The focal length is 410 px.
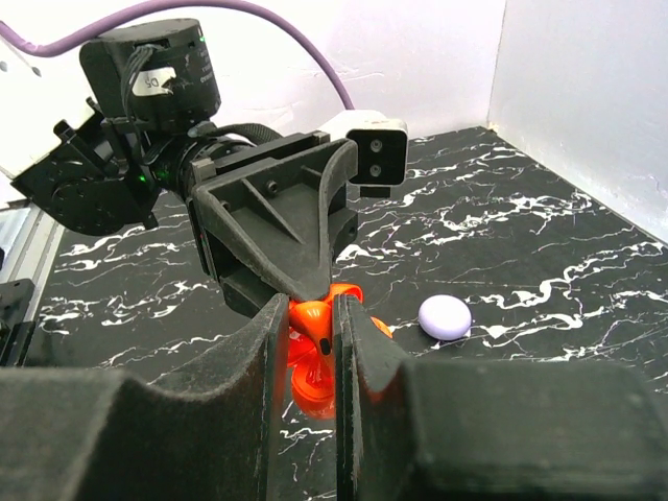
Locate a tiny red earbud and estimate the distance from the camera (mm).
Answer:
[321, 313], 143 mm

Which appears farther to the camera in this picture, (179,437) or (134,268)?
(134,268)

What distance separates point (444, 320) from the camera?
384mm

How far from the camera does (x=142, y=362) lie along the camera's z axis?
0.391 meters

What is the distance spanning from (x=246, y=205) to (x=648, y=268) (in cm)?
46.3

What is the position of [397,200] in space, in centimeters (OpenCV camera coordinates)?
(8.8, -7.6, 58.2)

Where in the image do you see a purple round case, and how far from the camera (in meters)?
(445, 316), 0.388 meters

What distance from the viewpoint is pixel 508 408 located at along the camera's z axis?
32mm

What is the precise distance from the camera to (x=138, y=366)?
1.275 ft

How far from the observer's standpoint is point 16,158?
0.255 meters

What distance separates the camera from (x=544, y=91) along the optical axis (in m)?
0.639

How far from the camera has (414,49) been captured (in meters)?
0.669

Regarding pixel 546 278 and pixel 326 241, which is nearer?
pixel 326 241

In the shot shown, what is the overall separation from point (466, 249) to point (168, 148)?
0.356 metres

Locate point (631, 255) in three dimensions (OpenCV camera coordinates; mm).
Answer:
(343, 1, 468)

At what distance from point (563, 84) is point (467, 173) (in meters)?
0.189

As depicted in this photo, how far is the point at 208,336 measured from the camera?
412 mm

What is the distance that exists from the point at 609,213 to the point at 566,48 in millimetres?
250

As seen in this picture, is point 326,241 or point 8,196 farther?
point 8,196
